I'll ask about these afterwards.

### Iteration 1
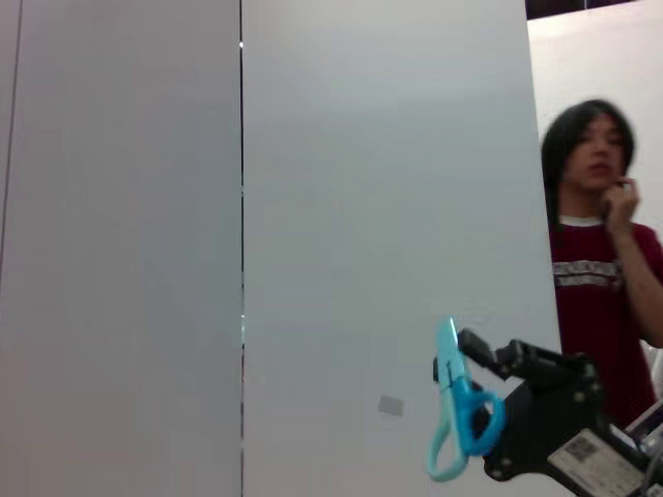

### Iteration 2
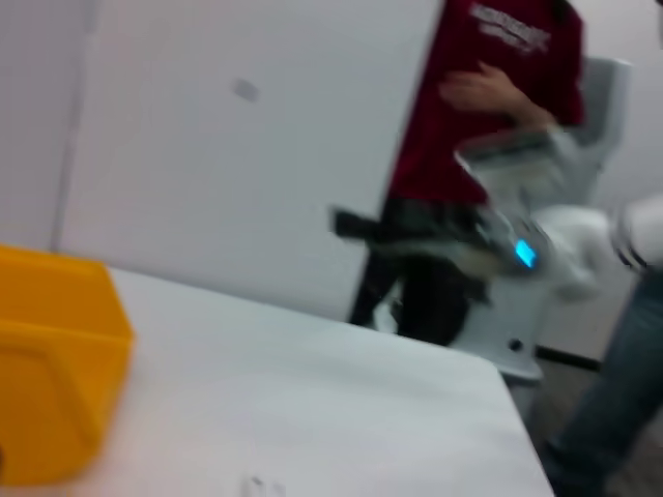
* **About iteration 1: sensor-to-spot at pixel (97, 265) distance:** 78.6 cm

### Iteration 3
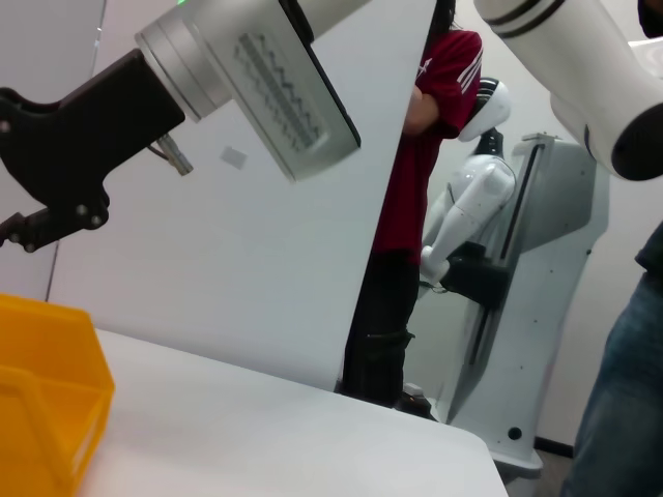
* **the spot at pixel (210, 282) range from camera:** 84.1 cm
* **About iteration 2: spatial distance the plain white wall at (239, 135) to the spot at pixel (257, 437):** 40.3 cm
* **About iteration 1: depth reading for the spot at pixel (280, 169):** 90.8 cm

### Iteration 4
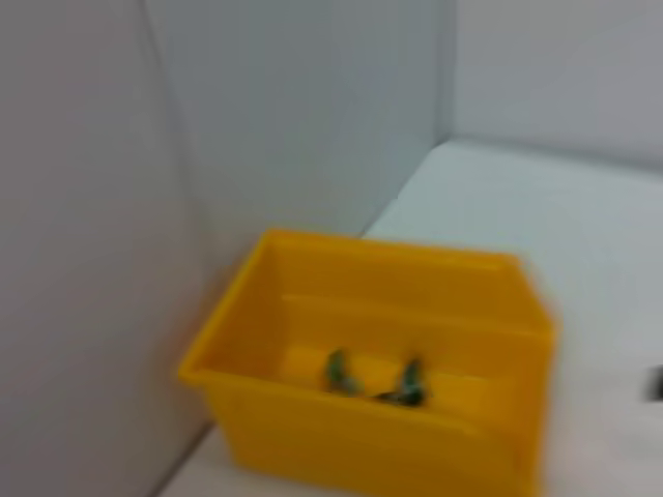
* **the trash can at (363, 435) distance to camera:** 37.2 cm
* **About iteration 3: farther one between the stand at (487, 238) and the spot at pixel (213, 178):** The stand at (487, 238)
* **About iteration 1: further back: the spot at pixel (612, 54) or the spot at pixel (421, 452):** The spot at pixel (612, 54)
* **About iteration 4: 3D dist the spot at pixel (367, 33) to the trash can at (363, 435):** 33.7 cm
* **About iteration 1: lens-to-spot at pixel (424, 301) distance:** 80.4 cm
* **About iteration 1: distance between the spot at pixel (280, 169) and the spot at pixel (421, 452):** 42.9 cm
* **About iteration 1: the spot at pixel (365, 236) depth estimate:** 84.7 cm
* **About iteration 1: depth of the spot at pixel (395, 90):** 89.9 cm
